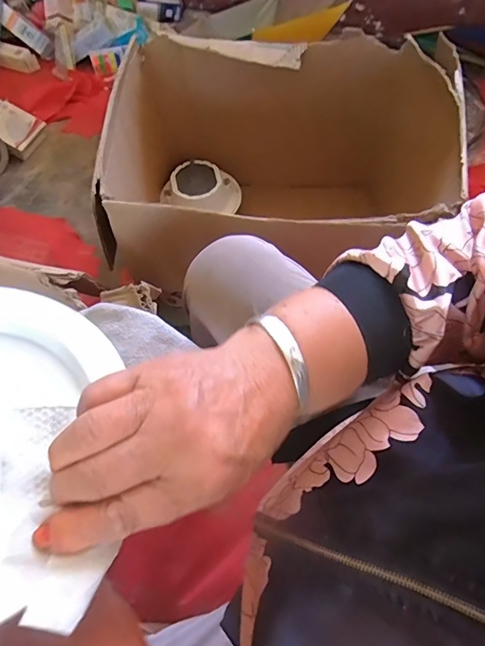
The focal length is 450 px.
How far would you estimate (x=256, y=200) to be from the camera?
1.095 metres

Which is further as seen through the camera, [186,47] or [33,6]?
[33,6]

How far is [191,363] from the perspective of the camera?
0.224 metres

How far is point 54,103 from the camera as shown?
1.289m

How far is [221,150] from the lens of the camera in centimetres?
100.3

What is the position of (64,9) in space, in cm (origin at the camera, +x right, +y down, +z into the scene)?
(-55.3, -97.2, 138.3)

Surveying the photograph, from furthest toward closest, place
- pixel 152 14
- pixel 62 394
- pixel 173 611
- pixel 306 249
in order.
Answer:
pixel 152 14 → pixel 173 611 → pixel 306 249 → pixel 62 394

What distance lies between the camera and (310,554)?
259 millimetres

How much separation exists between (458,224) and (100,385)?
0.262 meters

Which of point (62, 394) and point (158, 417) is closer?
point (158, 417)

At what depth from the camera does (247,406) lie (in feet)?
0.729

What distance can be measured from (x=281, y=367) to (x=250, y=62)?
0.792m

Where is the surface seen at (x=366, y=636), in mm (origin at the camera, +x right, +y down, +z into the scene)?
(60, 152, 216)

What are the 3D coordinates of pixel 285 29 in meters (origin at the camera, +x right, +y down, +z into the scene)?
(0.103, -0.706, 1.072)

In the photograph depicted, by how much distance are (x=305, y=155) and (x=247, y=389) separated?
0.894 m

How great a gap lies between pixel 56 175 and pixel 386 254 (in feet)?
3.834

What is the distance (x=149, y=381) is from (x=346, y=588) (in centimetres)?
15.3

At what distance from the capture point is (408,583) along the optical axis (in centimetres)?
21.5

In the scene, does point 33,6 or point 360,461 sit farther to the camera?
point 33,6

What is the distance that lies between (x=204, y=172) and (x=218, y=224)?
0.457 metres

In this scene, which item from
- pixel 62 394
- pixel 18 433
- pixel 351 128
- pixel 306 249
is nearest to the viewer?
pixel 18 433

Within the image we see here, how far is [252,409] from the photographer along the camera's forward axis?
0.734ft

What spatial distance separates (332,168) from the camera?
101.8 cm
